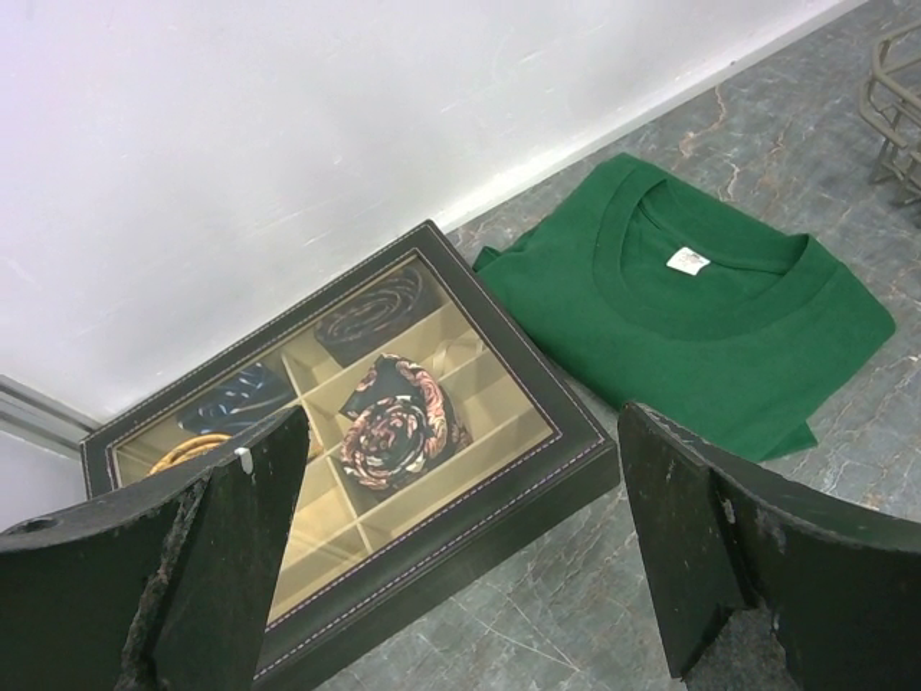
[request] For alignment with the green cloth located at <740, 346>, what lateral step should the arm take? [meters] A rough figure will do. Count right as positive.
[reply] 0.20
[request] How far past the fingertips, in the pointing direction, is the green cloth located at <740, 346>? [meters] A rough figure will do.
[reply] 0.18
